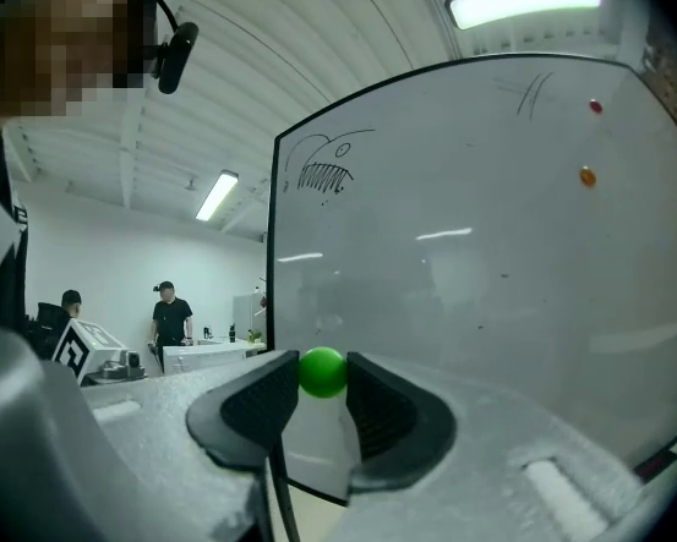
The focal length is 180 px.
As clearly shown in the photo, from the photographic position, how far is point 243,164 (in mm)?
1856

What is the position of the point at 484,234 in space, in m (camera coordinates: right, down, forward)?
(0.194, -0.046, 0.211)

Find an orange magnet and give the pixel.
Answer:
(588, 174)

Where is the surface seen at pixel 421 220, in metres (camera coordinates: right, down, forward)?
(0.121, -0.071, 0.252)

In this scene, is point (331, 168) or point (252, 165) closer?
point (331, 168)

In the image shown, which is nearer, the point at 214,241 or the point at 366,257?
the point at 366,257

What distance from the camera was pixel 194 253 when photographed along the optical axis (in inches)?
101.83

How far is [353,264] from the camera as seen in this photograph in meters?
0.291

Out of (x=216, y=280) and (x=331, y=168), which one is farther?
(x=216, y=280)

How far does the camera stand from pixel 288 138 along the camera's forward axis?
16.76 inches

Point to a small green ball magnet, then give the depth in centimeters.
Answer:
(323, 372), 10.3 centimeters

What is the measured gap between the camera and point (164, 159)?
141.7 centimetres

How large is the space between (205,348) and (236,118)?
193.6 centimetres

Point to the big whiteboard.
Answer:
[480, 277]

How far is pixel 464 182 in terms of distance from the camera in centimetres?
22.8

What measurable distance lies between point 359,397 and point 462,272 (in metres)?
0.209

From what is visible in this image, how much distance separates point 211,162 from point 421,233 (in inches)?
98.17

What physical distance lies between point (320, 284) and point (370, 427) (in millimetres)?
249

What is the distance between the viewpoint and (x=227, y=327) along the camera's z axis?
280.4 cm

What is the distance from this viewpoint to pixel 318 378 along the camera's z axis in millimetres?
103
